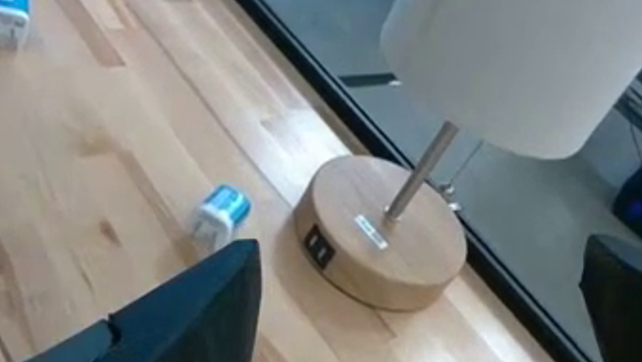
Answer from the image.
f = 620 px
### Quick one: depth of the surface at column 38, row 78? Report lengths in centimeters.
48.8 cm.

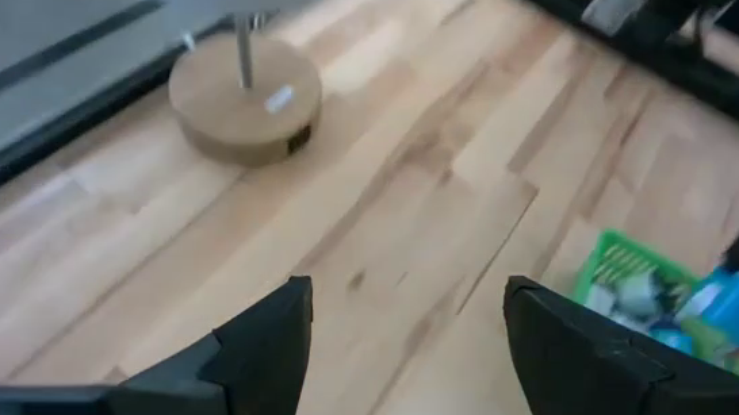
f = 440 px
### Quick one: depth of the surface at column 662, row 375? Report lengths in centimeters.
5.9 cm.

